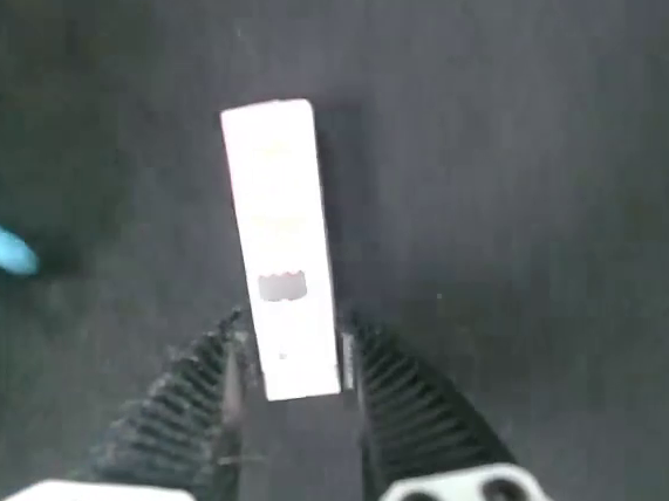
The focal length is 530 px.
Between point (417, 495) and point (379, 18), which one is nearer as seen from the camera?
point (417, 495)

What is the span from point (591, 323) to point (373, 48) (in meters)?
0.09

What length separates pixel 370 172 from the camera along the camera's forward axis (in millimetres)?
129

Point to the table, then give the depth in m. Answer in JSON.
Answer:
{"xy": [554, 156], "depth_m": 0.127}

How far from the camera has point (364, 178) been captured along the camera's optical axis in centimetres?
12.9

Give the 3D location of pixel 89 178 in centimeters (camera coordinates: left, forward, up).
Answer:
(5.9, 13.0, 1.7)

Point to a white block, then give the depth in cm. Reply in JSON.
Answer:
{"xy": [277, 214], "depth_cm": 12.2}

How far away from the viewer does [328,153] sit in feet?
0.42

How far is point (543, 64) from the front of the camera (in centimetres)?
12.1

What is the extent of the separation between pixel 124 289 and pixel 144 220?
20 mm

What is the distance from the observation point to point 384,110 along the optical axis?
0.12m

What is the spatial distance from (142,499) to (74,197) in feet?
0.27

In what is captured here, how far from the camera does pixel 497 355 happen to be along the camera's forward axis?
0.14m

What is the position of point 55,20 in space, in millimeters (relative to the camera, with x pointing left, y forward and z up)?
(61, 118, 50)

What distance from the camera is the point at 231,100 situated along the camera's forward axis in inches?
4.89

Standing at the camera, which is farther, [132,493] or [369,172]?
[369,172]

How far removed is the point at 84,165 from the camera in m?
0.13
